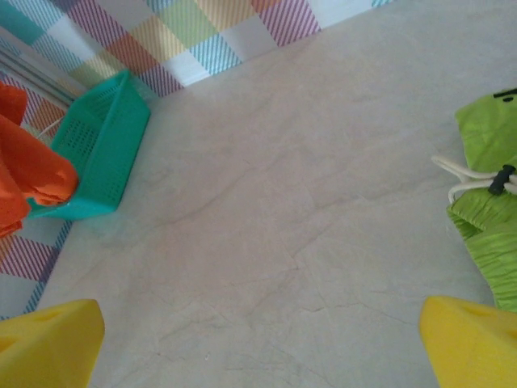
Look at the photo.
How far the fingers are from the green shorts at (485, 162)? Give it in cm. Leave out the unit.

28.3

